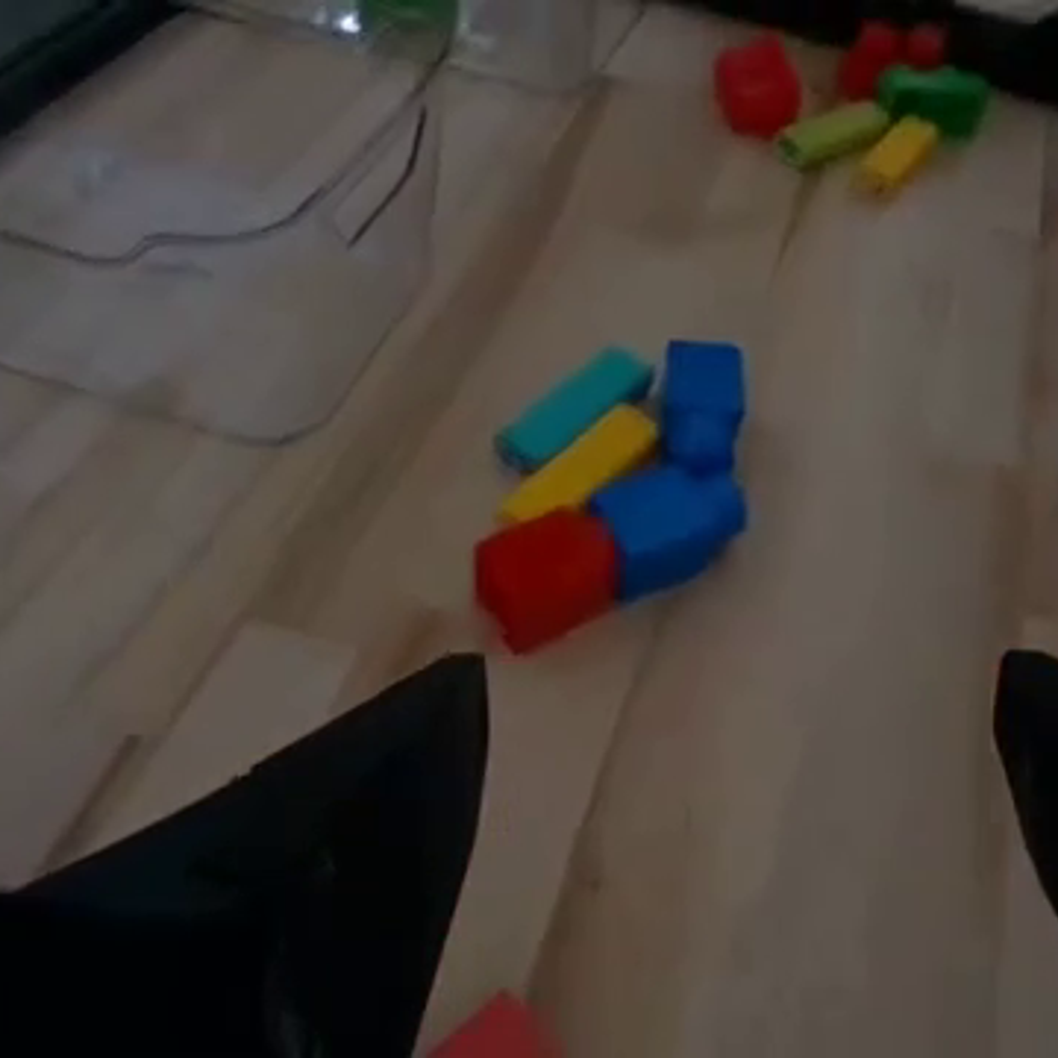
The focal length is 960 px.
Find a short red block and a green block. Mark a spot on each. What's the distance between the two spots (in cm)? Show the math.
Short red block: pixel (548, 556), depth ≈ 33.1 cm
Green block: pixel (938, 92), depth ≈ 57.6 cm
Gap in the image plane ≈ 34.5 cm
Depth gap = 57.6 − 33.1 = 24.5 cm
Total distance = √(gap in the image plane² + depth gap²) = √(34.5² + 24.5²) = 42.3 cm
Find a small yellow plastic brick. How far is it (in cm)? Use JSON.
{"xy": [612, 445], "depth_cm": 38.7}
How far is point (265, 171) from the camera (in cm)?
48.4
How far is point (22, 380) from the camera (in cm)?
38.3
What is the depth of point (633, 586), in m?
0.348
